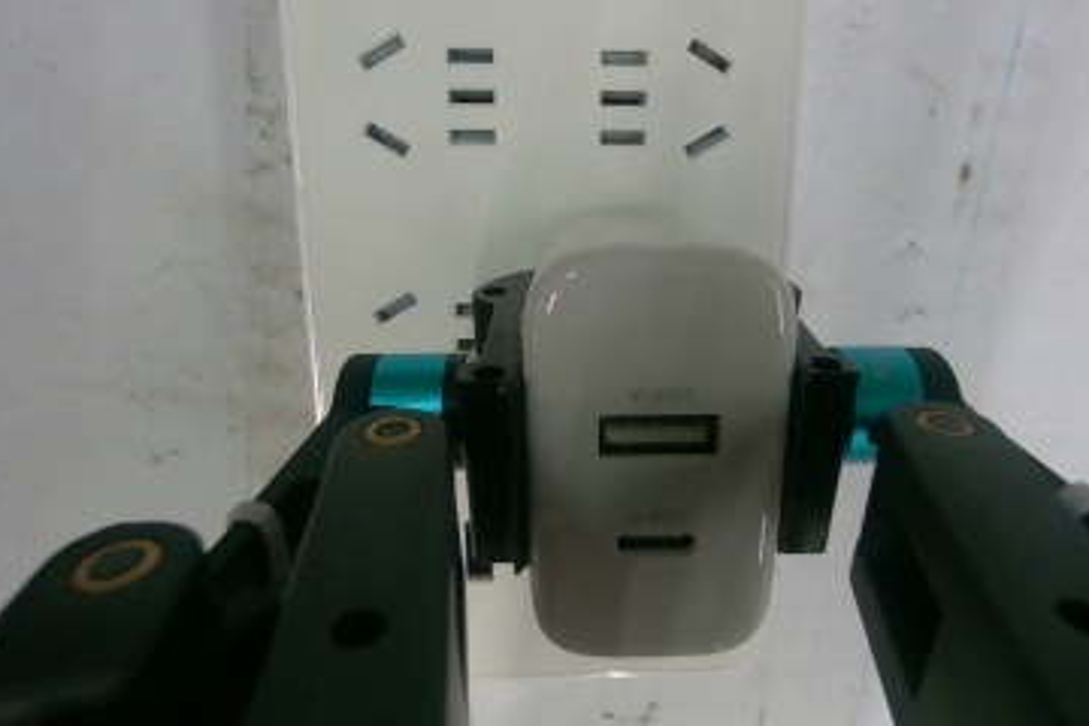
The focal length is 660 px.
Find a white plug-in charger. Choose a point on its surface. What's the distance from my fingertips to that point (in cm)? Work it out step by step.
Where the fingertips would meet: at (628, 400), depth ~ 11.2 cm
White plug-in charger: at (660, 325), depth ~ 8.4 cm
Forward = object depth - fingertip depth = 8.4 - 11.2 = -2.8 cm
Right of the fingertips ~ 0.2 cm
Down from the fingertips ~ -1.1 cm
Total distance = sqrt(forward**2 + right**2 + down**2) = sqrt((-2.8)**2 + 0.2**2 + (-1.1)**2) = 3.0 cm
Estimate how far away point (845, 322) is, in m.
0.149
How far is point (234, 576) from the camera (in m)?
0.066
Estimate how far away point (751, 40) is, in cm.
10.8
